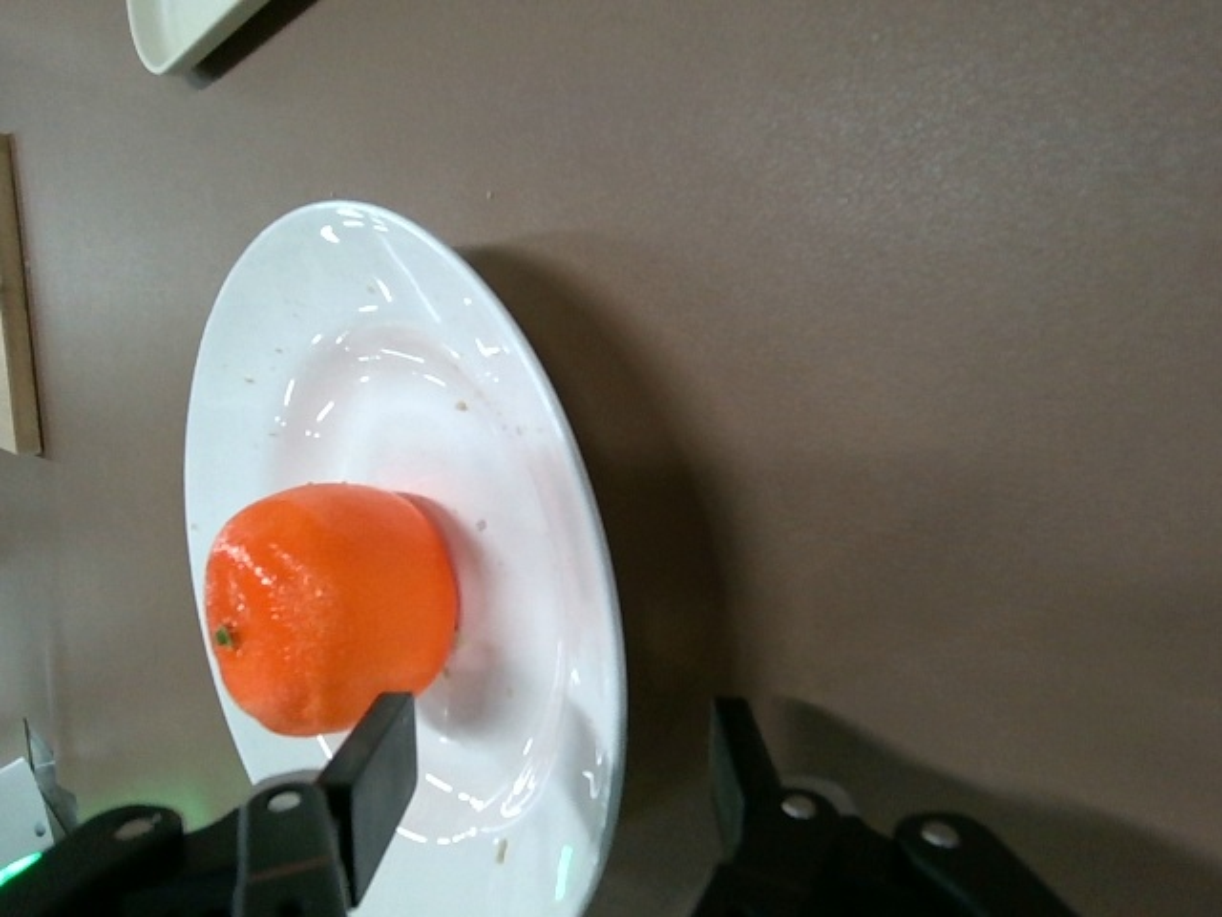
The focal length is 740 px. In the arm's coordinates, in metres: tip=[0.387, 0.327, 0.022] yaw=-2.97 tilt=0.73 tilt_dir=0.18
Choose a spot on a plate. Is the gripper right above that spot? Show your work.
Plate: pixel (382, 362)
Spot straight below the gripper: (591, 718)
Gap right in the picture ~ -0.098 m
Gap up in the picture ~ 0.082 m
Picture right, in the arm's axes = (cos(yaw), sin(yaw)) = (cos(-2.97), sin(-2.97)) = (-0.985, -0.171)
Picture up, in the arm's axes = (-sin(yaw), cos(yaw)) = (0.171, -0.985)
Move = gap right * picture right + gap up * picture up = -0.098 * (-0.985, -0.171) + 0.082 * (0.171, -0.985) = (0.111, -0.064) m
Target = tip + move = (0.387, 0.327) + (0.111, -0.064) = (0.498, 0.263) m
Distance to move = sqrt(0.111**2 + (-0.064)**2) = 0.128 m
Lined up (within 0.02 m)? 0.128 >= 0.02, so no
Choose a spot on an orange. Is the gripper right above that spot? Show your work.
Orange: pixel (331, 606)
Spot straight below the gripper: (591, 718)
Gap right in the picture ~ -0.068 m
Gap up in the picture ~ 0.019 m
Picture right, in the arm's axes = (cos(yaw), sin(yaw)) = (cos(-2.97), sin(-2.97)) = (-0.985, -0.171)
Picture up, in the arm's axes = (-sin(yaw), cos(yaw)) = (0.171, -0.985)
Move = gap right * picture right + gap up * picture up = -0.068 * (-0.985, -0.171) + 0.019 * (0.171, -0.985) = (0.070, -0.007) m
Target = tip + move = (0.387, 0.327) + (0.070, -0.007) = (0.457, 0.320) m
Distance to move = sqrt(0.070**2 + (-0.007)**2) = 0.070 m
Lined up (within 0.02 m)? 0.070 >= 0.02, so no
